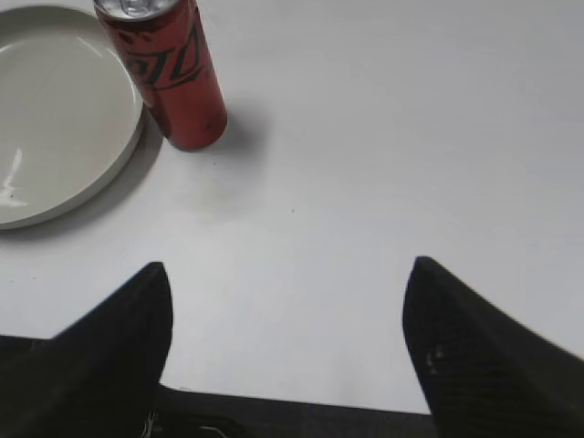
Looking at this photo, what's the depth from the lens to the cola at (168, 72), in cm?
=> ~29.2 centimeters
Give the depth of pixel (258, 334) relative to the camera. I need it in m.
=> ~0.312 meters
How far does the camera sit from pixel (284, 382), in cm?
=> ~29.9 centimeters
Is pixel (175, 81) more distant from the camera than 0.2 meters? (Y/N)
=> Y
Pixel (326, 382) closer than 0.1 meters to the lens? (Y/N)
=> N
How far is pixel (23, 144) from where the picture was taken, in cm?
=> ~37.3 centimeters
